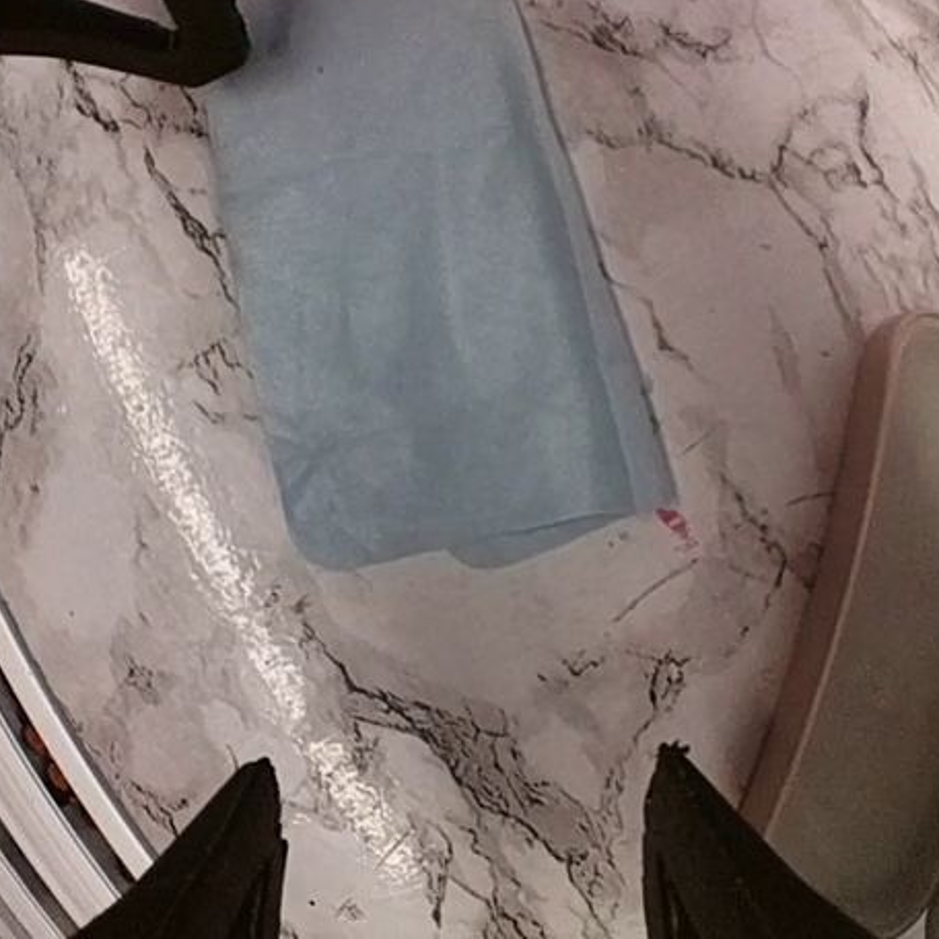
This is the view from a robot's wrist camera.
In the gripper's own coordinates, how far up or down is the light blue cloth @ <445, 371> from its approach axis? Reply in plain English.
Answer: You'd move 0.04m up.
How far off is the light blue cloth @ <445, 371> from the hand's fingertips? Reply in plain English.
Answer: Something like 0.08m.
